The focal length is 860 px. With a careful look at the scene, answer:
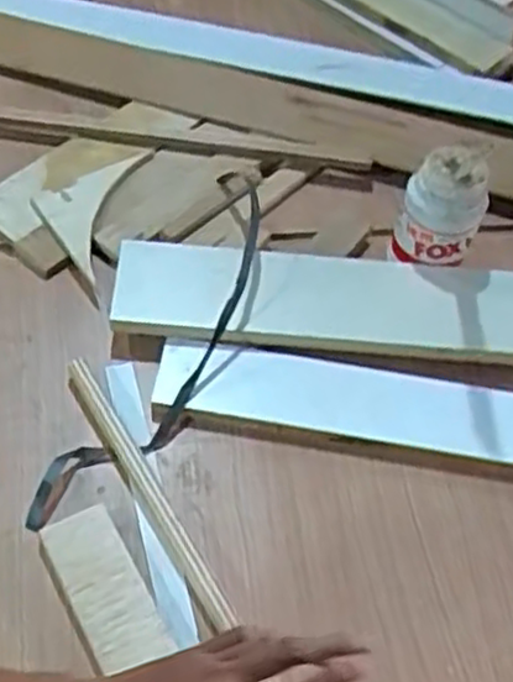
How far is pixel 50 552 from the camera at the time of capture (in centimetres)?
69.4

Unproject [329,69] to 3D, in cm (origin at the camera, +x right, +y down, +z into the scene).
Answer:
(9.0, -33.6, 110.9)

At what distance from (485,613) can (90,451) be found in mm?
365

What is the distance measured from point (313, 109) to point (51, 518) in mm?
600

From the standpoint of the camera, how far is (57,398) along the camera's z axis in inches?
30.93

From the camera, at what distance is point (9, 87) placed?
1.09 m

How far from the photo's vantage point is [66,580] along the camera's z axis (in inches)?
26.69

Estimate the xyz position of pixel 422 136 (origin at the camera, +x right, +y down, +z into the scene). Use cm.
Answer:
(19.0, -23.4, 102.5)

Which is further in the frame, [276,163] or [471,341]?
[276,163]

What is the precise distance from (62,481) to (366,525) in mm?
270

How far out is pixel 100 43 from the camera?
1.14 meters

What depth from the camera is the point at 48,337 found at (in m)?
0.83

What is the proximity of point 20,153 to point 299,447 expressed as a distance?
482 mm

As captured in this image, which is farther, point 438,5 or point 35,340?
point 438,5

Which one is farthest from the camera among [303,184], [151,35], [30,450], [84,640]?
[151,35]

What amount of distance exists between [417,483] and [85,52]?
730mm

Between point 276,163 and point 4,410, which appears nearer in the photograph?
point 4,410

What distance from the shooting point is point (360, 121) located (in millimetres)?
1042

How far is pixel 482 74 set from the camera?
1.11 metres

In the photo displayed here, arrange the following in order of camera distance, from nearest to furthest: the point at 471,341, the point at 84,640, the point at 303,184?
the point at 84,640 → the point at 471,341 → the point at 303,184

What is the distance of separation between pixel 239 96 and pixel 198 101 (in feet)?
0.17

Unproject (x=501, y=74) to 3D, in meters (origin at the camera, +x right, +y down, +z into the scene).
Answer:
(0.305, -0.332, 1.127)

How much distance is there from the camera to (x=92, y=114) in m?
1.03
